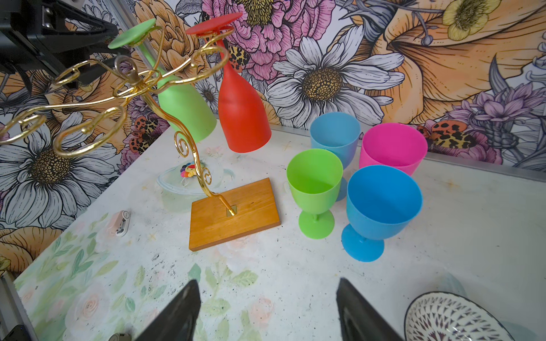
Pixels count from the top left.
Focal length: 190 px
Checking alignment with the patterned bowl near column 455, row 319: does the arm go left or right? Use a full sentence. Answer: Aligning the TCP with the patterned bowl near column 455, row 319 requires a shift to the right.
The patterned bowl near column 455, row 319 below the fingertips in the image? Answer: Yes.
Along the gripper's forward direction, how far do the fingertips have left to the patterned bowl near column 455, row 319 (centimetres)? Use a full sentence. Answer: The approach depth from the fingertips to the patterned bowl near column 455, row 319 is about 9.0 cm.
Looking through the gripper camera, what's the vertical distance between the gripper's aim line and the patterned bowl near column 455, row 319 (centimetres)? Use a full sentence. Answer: In the gripper frame, the vertical correction needed to align with the patterned bowl near column 455, row 319 is 19.0 cm down.
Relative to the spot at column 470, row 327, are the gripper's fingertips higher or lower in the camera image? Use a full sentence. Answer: In the camera image, the gripper's fingertips appear higher than the spot at column 470, row 327.
